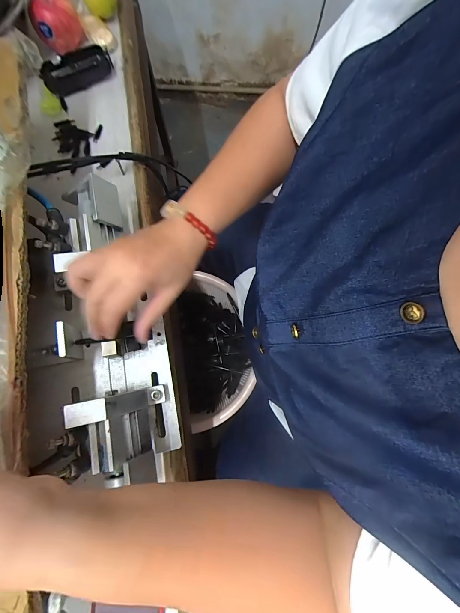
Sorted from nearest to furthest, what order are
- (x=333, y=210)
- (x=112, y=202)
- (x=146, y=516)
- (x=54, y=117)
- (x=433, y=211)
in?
(x=433, y=211), (x=146, y=516), (x=333, y=210), (x=112, y=202), (x=54, y=117)

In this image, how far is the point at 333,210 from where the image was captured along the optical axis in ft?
0.689

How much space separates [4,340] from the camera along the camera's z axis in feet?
0.745

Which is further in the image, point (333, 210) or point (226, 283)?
point (226, 283)

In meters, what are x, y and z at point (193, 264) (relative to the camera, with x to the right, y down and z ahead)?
(-0.038, -0.044, 0.283)

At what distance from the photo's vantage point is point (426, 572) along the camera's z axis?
0.158 metres

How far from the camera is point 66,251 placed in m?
0.289

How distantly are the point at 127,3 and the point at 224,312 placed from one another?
2.011ft

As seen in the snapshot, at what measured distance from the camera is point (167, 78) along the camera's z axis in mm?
1157

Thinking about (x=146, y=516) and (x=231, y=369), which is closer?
(x=146, y=516)

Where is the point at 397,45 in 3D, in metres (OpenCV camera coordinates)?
(0.098, -0.153, 0.161)

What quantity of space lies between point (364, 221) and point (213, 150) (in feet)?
4.481

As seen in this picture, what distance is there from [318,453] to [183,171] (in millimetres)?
1291

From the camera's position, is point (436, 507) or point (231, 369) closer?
point (436, 507)

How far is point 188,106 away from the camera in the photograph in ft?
4.123

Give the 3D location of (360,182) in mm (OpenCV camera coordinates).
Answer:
(93, -88, 195)

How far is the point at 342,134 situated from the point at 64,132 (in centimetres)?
44.9

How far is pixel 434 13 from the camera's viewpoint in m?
0.147

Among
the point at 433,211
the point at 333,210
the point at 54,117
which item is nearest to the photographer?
the point at 433,211

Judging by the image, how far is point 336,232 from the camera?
0.204 m

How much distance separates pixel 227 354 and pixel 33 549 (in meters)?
0.435

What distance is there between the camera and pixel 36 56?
0.335 metres
